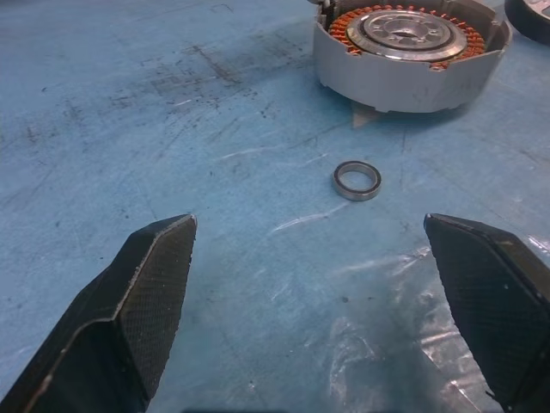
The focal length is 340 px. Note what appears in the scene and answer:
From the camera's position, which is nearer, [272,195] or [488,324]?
[488,324]

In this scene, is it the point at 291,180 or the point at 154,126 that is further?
the point at 154,126

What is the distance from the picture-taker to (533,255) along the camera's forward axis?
2.72 inches

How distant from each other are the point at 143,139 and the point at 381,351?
140 millimetres

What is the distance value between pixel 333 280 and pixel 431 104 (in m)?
0.10

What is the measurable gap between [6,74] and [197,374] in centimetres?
22.7

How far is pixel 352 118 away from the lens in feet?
0.57

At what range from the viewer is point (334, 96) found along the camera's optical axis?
0.614 feet

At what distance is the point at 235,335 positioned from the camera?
0.341 feet

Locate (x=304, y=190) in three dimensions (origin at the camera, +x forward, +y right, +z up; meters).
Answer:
(0.142, 0.012, 0.007)

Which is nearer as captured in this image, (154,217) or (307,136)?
(154,217)

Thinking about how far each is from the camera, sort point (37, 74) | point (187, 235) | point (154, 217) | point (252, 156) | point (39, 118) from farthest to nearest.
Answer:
point (37, 74) → point (39, 118) → point (252, 156) → point (154, 217) → point (187, 235)

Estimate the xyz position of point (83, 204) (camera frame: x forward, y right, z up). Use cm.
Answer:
(14.0, -8.0, 0.1)

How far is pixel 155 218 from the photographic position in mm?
134

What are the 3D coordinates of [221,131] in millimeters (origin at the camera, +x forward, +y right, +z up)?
(169, -28, 38)

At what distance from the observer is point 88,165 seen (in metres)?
0.15

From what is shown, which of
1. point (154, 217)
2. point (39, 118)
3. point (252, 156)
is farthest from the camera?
point (39, 118)

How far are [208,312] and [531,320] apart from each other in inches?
3.32

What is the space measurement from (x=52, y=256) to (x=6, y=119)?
106mm

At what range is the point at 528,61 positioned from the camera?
206 mm

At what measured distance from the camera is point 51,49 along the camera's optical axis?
0.750ft

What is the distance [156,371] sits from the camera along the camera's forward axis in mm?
73
